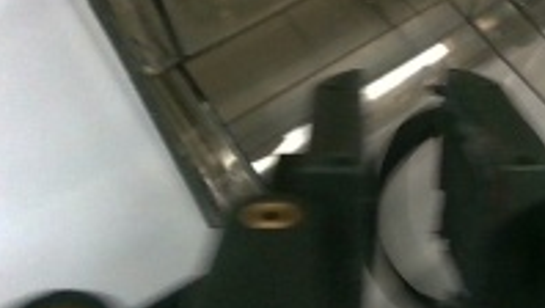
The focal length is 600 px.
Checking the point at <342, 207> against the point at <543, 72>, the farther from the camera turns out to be the point at <543, 72>.
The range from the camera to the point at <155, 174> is 0.180 metres.
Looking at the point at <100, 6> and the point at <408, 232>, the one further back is the point at <408, 232>.
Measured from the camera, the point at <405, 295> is 0.156 metres away.
